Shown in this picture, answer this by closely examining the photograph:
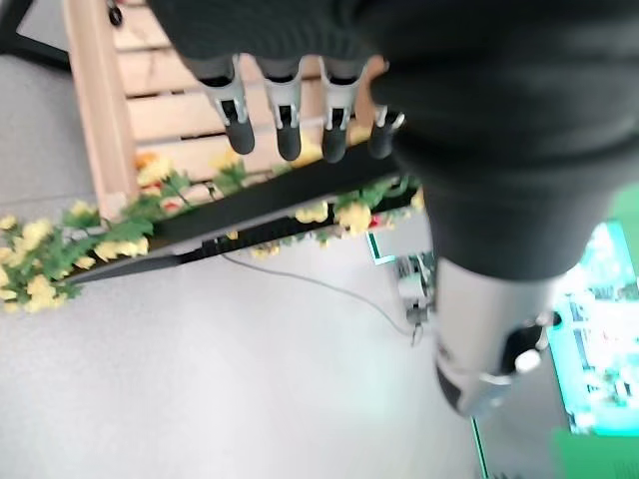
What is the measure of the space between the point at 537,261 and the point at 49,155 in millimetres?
1000

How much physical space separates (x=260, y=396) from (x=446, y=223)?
1.058 metres

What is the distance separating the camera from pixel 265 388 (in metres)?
1.028

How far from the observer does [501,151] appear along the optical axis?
2.59 inches

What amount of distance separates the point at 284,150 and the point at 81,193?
2.758ft

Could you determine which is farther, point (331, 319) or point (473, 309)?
point (331, 319)

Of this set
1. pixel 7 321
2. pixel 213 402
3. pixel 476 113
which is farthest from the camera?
pixel 213 402

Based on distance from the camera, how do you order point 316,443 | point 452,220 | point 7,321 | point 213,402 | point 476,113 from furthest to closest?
point 316,443
point 213,402
point 7,321
point 452,220
point 476,113

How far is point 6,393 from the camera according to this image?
608 mm

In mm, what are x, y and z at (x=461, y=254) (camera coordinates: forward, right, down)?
(96, 41, -1)

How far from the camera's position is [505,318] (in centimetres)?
10.6

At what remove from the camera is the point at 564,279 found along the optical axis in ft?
0.329

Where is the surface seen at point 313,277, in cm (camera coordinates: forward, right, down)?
(128.0, -5.5, 8.4)

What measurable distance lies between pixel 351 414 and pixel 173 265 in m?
0.922

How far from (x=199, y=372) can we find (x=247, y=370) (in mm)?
156

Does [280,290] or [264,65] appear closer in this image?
[264,65]

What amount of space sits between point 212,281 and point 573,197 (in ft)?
3.246

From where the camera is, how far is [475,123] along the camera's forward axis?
6.4cm

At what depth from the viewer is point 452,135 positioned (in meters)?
0.070

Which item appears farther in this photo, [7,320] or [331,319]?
[331,319]

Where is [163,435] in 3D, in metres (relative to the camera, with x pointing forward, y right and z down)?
(0.793, -0.412, 0.450)

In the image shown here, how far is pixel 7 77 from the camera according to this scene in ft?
2.303

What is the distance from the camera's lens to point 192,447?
839 mm
